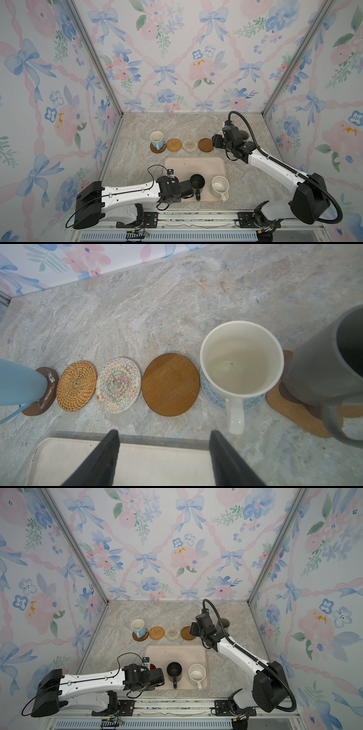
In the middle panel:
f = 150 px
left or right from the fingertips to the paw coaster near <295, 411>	right
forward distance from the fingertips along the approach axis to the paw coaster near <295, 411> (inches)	3.6
